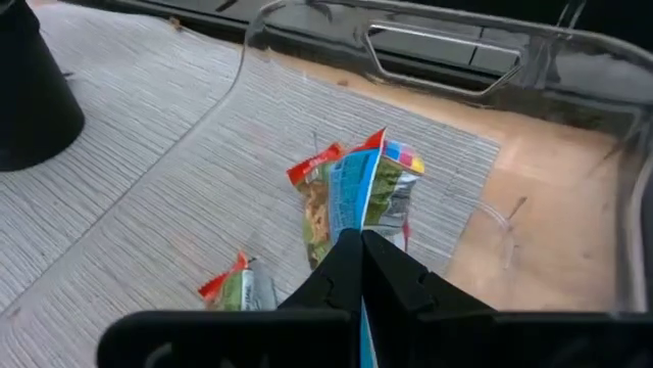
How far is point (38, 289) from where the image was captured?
21.5 centimetres

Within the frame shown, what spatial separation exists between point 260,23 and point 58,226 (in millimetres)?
286

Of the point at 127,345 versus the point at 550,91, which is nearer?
the point at 127,345

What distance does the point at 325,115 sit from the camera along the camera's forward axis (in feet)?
1.010

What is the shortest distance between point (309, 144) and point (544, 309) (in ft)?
0.652

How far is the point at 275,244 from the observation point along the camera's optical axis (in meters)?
0.221

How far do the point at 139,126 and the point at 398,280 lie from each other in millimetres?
331

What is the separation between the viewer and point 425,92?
316 mm

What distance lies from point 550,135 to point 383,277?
0.851 ft

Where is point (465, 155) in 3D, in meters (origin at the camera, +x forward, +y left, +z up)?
(0.258, -0.108, 0.023)

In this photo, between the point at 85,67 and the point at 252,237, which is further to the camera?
the point at 85,67

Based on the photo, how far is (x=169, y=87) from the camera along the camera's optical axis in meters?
0.362

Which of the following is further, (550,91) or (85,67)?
(85,67)

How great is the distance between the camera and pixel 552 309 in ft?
0.584

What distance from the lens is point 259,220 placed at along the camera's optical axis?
0.236 metres

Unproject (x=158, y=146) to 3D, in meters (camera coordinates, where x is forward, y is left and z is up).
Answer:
(0.300, 0.155, 0.035)

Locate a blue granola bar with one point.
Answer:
(359,189)

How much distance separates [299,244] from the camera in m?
0.218
